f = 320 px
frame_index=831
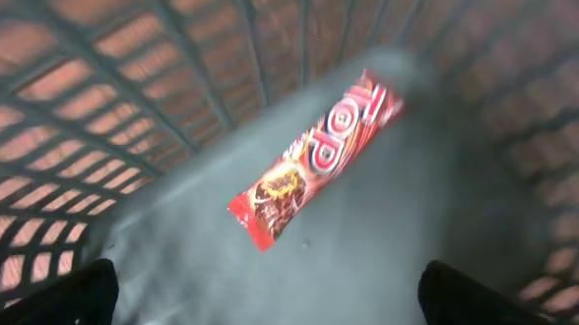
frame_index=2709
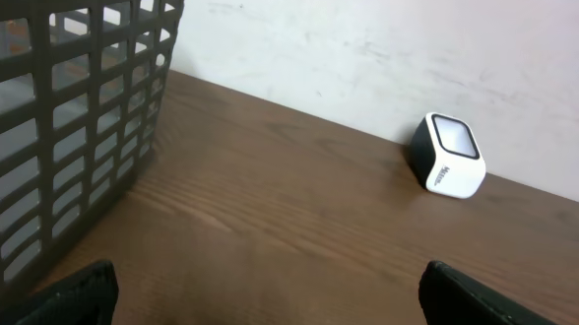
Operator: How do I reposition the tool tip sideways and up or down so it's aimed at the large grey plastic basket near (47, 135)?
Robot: 11.2 centimeters left and 1.4 centimeters up.
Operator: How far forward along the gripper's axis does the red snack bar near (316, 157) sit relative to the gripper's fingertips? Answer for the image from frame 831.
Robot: Around 17.6 centimeters forward.
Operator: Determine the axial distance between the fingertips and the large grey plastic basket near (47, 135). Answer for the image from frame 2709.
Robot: The large grey plastic basket near (47, 135) is 8.2 centimeters ahead.
